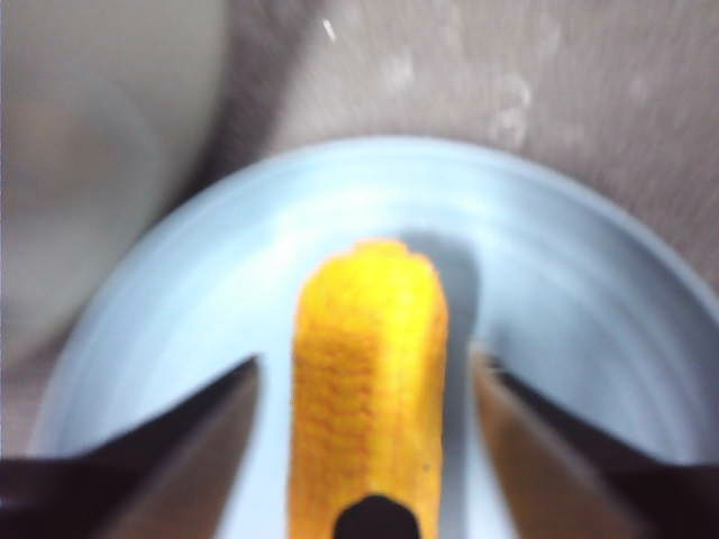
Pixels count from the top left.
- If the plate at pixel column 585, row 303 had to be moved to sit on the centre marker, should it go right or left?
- left
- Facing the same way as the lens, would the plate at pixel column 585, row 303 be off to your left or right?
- right
